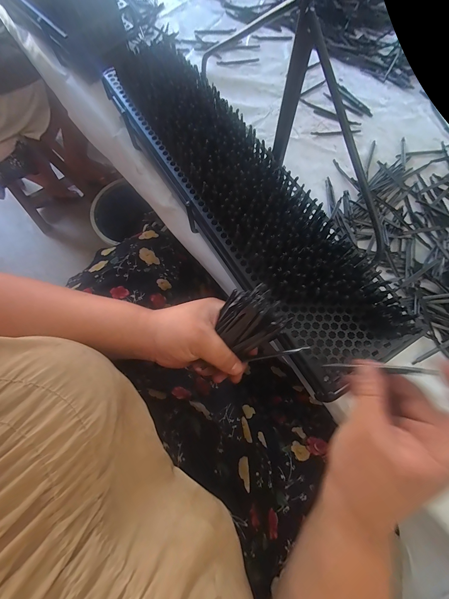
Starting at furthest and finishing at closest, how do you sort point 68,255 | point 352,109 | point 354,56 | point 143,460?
point 68,255
point 354,56
point 352,109
point 143,460

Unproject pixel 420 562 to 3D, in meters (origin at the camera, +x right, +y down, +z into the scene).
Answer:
(0.298, 0.399, 0.381)

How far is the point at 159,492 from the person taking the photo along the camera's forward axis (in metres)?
0.215

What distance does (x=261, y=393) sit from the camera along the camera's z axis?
0.594 meters

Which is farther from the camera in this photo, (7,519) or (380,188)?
(380,188)

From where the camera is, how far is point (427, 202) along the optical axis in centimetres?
43.2

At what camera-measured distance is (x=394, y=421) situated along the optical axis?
0.615ft

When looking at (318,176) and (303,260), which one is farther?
(318,176)

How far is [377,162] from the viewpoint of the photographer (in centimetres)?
46.2

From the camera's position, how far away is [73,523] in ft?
0.501

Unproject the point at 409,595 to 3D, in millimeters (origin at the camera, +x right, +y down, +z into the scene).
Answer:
(275, 440, 374)

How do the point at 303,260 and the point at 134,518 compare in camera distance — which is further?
the point at 303,260

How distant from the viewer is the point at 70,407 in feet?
0.582

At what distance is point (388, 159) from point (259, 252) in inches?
14.90

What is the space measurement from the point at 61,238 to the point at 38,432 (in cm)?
106.1

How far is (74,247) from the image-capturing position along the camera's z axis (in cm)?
102.8

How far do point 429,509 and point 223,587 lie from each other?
0.285 m

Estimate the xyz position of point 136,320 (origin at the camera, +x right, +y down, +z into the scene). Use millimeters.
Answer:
(-91, 22, 262)

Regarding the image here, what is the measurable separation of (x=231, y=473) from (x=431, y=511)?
250mm

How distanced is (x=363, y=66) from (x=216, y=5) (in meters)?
0.397

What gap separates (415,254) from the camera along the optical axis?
0.401m

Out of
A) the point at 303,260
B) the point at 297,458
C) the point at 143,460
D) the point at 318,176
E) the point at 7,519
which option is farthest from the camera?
the point at 318,176

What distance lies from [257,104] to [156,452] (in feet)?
2.087
